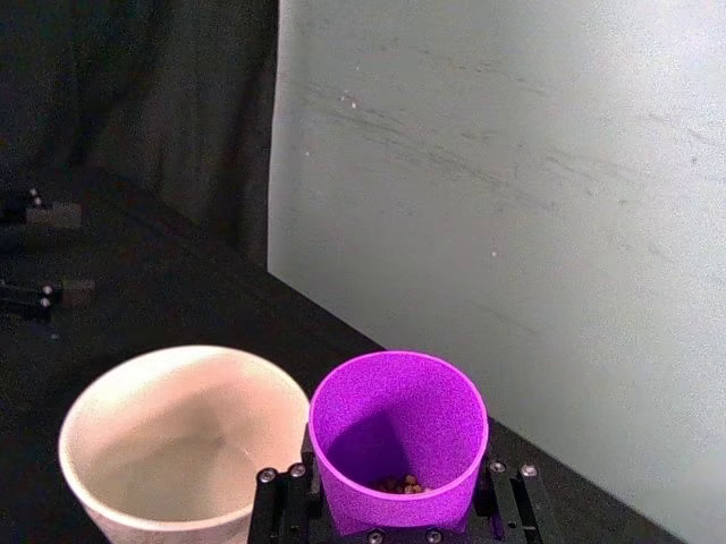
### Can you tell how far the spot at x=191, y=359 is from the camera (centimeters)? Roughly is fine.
Close to 30 cm.

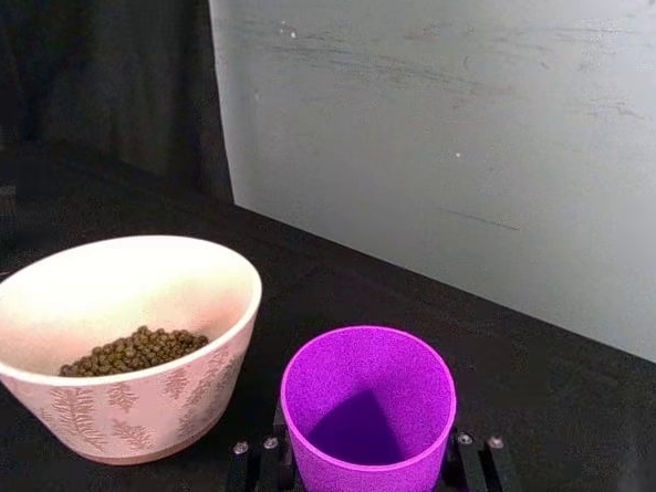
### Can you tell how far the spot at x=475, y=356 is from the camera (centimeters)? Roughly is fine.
Close to 32 cm.

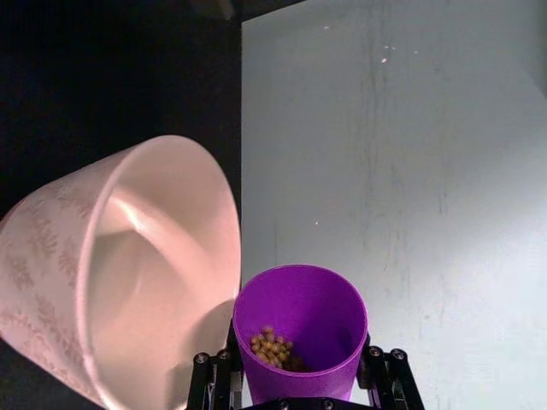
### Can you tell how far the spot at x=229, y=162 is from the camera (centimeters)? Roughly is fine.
Close to 40 cm.

